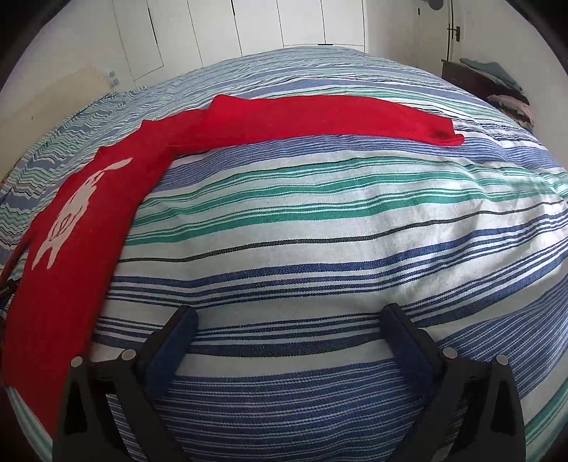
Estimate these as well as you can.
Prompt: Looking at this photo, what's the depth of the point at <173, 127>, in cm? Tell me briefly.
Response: Looks like 26.7 centimetres.

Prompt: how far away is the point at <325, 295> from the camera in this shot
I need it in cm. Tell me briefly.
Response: That's 9.6 centimetres.

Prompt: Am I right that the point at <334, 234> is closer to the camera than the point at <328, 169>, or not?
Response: Yep

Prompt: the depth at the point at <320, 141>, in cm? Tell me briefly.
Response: The depth is 16.5 centimetres.

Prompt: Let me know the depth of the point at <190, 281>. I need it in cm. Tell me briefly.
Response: Roughly 10.5 centimetres from the viewpoint.

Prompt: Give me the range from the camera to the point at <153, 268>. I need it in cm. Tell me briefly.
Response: 11.1 centimetres from the camera.

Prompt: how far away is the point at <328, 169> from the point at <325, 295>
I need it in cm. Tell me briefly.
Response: They're about 8.7 centimetres apart.

